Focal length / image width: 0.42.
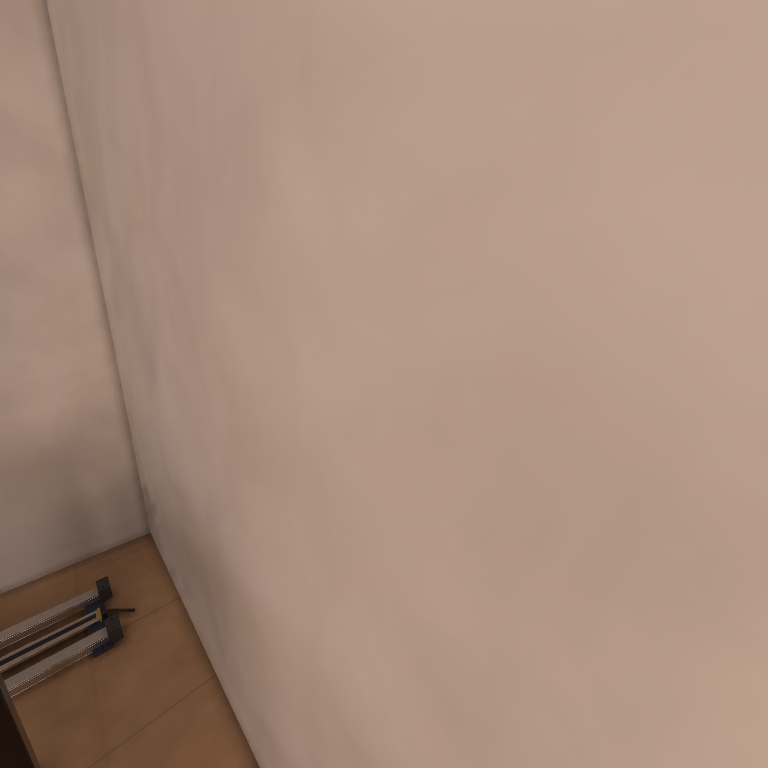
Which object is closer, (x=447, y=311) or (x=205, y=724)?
(x=447, y=311)

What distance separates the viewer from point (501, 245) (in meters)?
0.209

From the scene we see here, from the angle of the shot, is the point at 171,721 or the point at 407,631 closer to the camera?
the point at 407,631

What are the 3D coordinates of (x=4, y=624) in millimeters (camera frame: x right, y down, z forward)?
(-1436, 910, 1287)

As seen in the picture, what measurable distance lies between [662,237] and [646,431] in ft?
0.307

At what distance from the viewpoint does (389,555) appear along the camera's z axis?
0.348 metres

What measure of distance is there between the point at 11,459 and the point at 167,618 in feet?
2.849

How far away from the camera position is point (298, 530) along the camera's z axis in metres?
0.491

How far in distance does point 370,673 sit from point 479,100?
574 millimetres

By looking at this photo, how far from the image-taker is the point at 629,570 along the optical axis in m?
0.192

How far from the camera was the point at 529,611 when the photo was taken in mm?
243

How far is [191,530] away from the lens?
1.022 meters

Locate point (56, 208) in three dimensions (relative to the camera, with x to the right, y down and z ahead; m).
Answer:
(-1.195, -0.640, 1.241)

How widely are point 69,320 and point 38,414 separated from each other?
39.2 cm

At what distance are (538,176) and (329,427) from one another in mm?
294

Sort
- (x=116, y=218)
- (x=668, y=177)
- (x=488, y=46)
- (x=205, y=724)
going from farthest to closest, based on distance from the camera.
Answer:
1. (x=205, y=724)
2. (x=116, y=218)
3. (x=488, y=46)
4. (x=668, y=177)

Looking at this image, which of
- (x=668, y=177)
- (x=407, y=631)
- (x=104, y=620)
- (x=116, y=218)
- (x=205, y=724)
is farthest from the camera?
(x=104, y=620)

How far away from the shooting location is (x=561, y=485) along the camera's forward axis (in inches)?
8.28

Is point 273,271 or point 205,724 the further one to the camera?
point 205,724

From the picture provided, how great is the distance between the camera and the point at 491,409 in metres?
0.235

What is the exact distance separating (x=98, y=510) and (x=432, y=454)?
76.74 inches

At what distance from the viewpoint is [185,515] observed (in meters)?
1.044

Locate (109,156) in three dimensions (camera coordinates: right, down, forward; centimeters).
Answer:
(-71.7, -59.4, 88.8)
